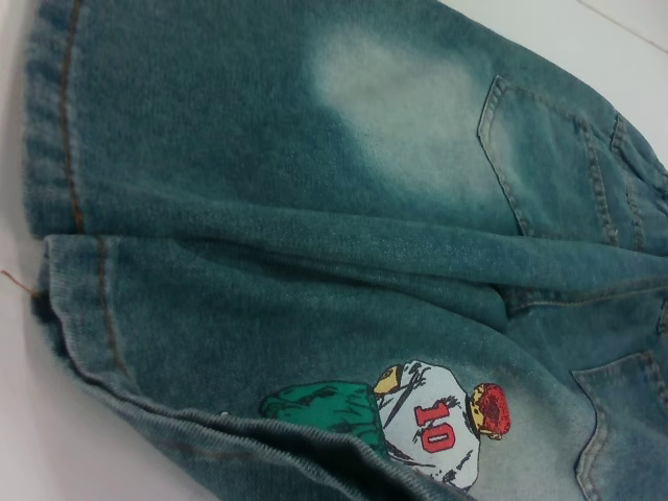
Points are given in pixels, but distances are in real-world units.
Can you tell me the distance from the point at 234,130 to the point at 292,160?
0.094ft

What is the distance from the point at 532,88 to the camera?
418 millimetres

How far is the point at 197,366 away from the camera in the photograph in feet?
0.674

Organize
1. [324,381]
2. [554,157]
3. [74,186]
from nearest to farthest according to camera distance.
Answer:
[74,186] < [324,381] < [554,157]

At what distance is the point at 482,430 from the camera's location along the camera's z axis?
11.14 inches

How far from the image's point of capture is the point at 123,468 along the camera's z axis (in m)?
0.185

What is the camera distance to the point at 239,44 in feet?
0.893

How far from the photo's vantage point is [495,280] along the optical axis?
0.290 metres

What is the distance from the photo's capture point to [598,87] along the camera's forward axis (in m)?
0.526

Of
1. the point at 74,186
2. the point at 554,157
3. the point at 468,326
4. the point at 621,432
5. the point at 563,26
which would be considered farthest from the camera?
the point at 563,26

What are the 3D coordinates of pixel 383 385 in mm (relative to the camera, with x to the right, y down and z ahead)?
(23, 53, 256)

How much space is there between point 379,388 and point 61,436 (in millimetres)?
121

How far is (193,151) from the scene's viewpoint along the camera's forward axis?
9.38 inches

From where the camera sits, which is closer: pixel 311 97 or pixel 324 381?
pixel 324 381

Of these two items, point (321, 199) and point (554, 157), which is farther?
point (554, 157)

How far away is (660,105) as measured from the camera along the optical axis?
0.610 metres

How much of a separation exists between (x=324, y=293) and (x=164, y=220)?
0.225 feet

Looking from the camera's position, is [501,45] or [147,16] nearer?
[147,16]

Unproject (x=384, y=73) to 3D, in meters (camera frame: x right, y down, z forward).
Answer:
(0.030, -0.094, 0.333)

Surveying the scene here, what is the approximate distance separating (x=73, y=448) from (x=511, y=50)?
0.361 metres

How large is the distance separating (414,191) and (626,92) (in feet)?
1.144

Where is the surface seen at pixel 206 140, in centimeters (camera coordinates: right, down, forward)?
(-4.6, -4.3, 24.4)

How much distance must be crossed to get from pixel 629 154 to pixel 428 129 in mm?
210
